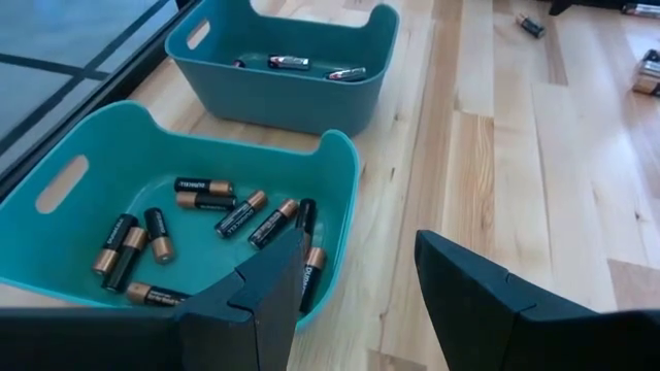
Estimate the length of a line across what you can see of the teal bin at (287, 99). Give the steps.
Physical size ≈ 21.2 cm
Edge pixels: (178, 63), (385, 71)
Size in the image = √((385 − 178)² + (71 − 63)²) = 207 px
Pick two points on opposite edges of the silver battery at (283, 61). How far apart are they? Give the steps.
Physical size ≈ 5.0 cm
Edge pixels: (268, 61), (309, 63)
Size in the image = √((309 − 268)² + (63 − 61)²) = 41 px
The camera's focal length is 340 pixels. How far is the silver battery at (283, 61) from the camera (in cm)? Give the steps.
Distance = focal length × physical size / size in the image = 340 × 5.0 / 41 = 41.5 cm
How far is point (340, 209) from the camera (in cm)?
26.7
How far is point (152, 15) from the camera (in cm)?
203.1
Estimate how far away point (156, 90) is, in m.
0.385
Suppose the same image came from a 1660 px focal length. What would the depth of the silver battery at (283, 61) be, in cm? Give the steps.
Distance = focal length × physical size / size in the image = 1660 × 5.0 / 41 = 202.4 cm
